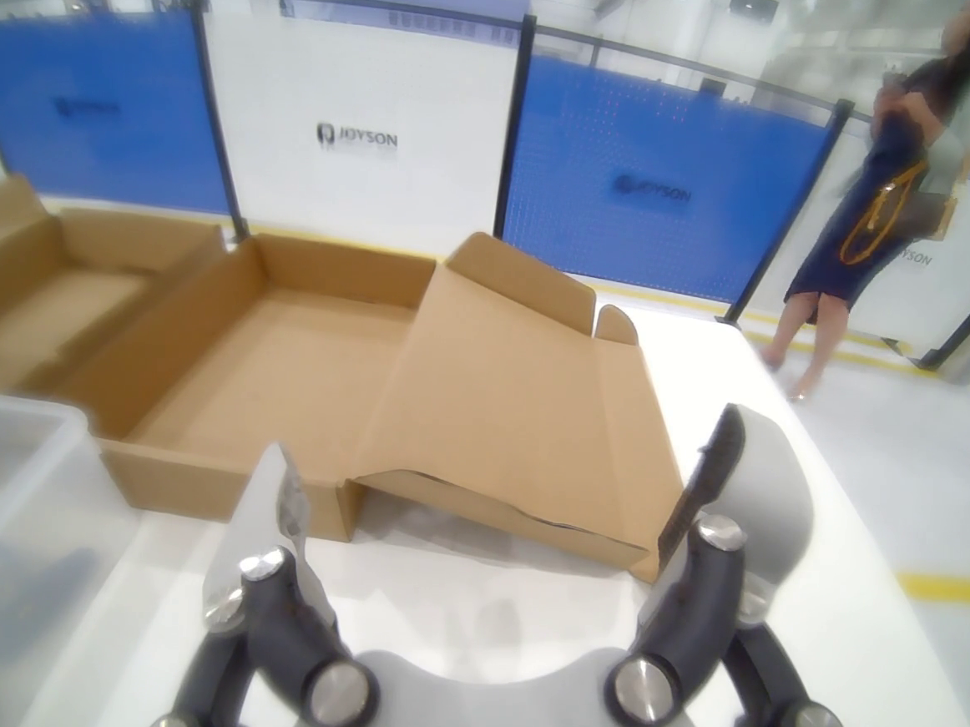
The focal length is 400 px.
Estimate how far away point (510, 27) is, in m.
1.628
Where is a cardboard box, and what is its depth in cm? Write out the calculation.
Pixel: (469, 387)
Opposite edges: (106, 345), (662, 420)
Size in pixels = sqrt((662 - 106)^2 + (420 - 345)^2) = 561 px
Physical size: about 49.3 cm
Distance = focal length * physical size / size in pixels = 400 * 49.3 / 561 = 35.2 cm
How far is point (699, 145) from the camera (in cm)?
186.0
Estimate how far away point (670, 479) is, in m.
0.364
